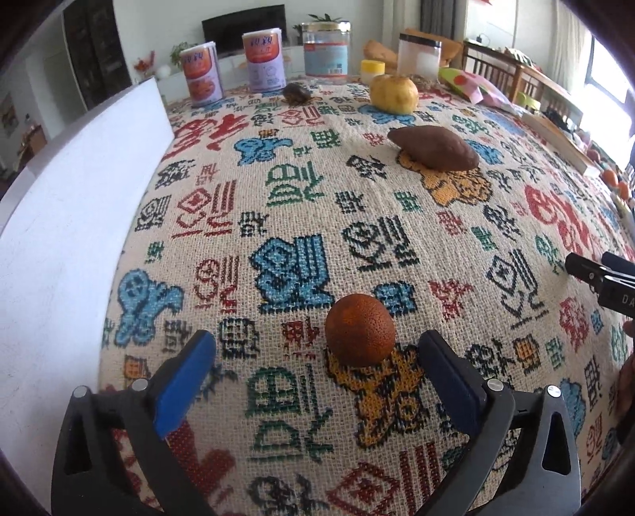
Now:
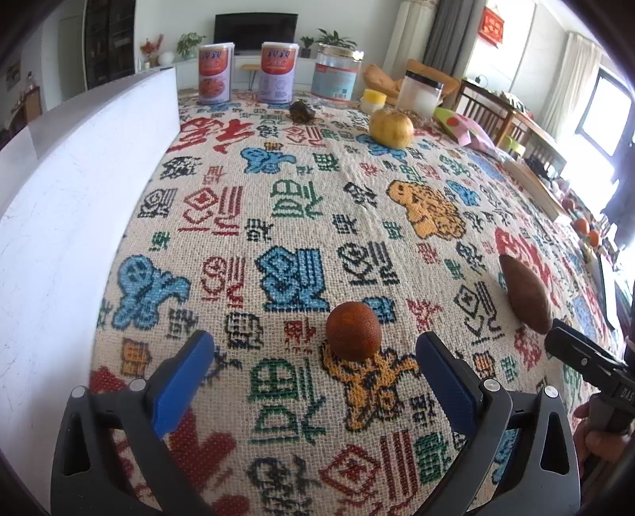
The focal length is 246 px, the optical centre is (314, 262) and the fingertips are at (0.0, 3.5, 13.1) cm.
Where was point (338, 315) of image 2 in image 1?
[337, 315]
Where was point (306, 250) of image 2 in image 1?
[306, 238]
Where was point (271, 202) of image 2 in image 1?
[266, 191]
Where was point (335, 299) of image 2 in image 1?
[341, 290]
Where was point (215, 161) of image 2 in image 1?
[208, 160]
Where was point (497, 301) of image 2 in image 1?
[537, 270]
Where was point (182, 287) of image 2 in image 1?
[176, 297]
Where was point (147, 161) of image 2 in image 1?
[139, 174]
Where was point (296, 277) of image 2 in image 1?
[295, 270]
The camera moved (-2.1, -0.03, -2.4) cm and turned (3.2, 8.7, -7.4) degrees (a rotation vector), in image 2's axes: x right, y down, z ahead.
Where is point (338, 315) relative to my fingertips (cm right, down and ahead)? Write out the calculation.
Match in image 1: (337, 315)
Lens distortion: small
Without the rotation = (337, 315) rotated by (-3.2, -8.7, 7.4) degrees = (292, 330)
Parallax in x = 292 - 338 = -46 px
Pixels from centre = 292 - 314 = -22 px
Depth = (focal length * move right - pixels from centre * move ahead) / parallax = (246 * (-2.1) - (-22) * (-2.4)) / (-46) = (-516.6 - 52.8) / (-46) = -569.4 / (-46) = 12.4 cm
Right of the camera = (x - centre x) * depth / focal length = (338 - 314) * 12.4 / 246 = 1.2 cm
Down from the camera = (y - centre y) * depth / focal length = (315 - 262) * 12.4 / 246 = 2.7 cm
Offset = (right, down, depth) - fingertips = (1.2, 2.7, 12.4) - (0.0, 3.5, 13.1) = (1.2, -0.8, -0.7) cm
Between the fingers? yes
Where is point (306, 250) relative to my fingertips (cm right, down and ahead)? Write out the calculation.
Match in image 1: (306, 238)
Lens distortion: small
Without the rotation = (306, 238) rotated by (-3.2, -8.7, 7.4) degrees = (271, 248)
Parallax in x = 271 - 306 = -35 px
Pixels from centre = 271 - 314 = -43 px
Depth = (focal length * move right - pixels from centre * move ahead) / parallax = (246 * (-2.1) - (-43) * (-2.4)) / (-35) = (-516.6 - 103.2) / (-35) = -619.8 / (-35) = 17.7 cm
Right of the camera = (x - centre x) * depth / focal length = (306 - 314) * 17.7 / 246 = -0.6 cm
Down from the camera = (y - centre y) * depth / focal length = (250 - 262) * 17.7 / 246 = -0.9 cm
Offset = (right, down, depth) - fingertips = (-0.6, -0.9, 17.7) - (0.0, 3.5, 13.1) = (-0.6, -4.4, 4.6) cm
Between the fingers? no
